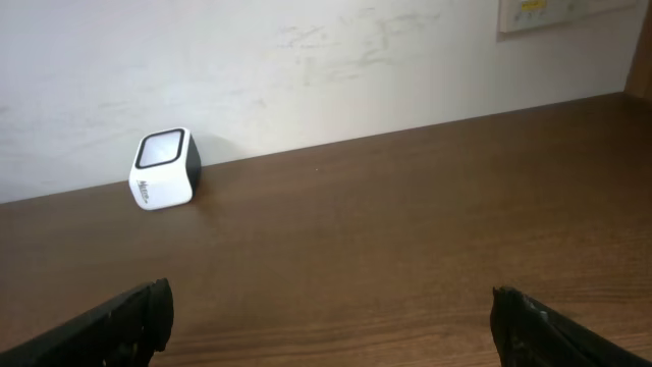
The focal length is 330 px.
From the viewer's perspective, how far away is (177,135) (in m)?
0.552

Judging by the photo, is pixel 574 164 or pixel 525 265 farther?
pixel 574 164

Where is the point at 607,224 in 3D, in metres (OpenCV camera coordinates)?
(0.284, 0.042, 0.327)

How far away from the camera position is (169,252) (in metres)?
0.416

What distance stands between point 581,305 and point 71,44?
0.739 metres

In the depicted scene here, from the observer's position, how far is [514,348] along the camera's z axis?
0.274ft

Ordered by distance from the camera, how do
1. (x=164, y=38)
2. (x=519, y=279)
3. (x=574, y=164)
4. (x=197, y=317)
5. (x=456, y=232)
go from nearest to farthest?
1. (x=519, y=279)
2. (x=197, y=317)
3. (x=456, y=232)
4. (x=574, y=164)
5. (x=164, y=38)

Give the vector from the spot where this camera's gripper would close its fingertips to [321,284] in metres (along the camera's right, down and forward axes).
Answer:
(-0.001, 0.066, 0.230)

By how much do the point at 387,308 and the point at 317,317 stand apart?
62mm

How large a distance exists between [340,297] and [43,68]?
2.015 ft

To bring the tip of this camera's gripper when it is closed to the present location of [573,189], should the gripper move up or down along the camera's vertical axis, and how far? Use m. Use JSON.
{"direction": "up", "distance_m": 0.027}

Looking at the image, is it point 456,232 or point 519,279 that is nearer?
point 519,279

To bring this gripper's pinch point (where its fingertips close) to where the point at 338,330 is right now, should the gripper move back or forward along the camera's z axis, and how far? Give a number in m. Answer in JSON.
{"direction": "forward", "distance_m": 0.183}

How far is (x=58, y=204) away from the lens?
607 millimetres

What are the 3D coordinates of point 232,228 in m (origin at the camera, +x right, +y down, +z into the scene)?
(-0.119, 0.061, 0.437)

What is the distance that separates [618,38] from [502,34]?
20.6 centimetres

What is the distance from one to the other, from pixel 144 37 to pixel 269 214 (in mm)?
359

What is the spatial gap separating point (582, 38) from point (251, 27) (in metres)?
0.556

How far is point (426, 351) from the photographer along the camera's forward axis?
0.816 ft

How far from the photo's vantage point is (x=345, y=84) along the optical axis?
57.6 cm

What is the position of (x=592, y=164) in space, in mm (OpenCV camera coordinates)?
(348, -23, 423)

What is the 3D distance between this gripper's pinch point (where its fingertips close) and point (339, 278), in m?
0.241

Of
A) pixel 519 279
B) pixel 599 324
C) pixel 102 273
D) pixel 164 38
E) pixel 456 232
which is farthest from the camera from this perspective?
pixel 164 38

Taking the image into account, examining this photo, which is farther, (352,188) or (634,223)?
(352,188)

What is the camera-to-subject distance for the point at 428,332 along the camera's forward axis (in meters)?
0.262

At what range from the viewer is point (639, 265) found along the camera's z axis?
0.281 metres

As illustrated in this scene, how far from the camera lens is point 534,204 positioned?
0.374m
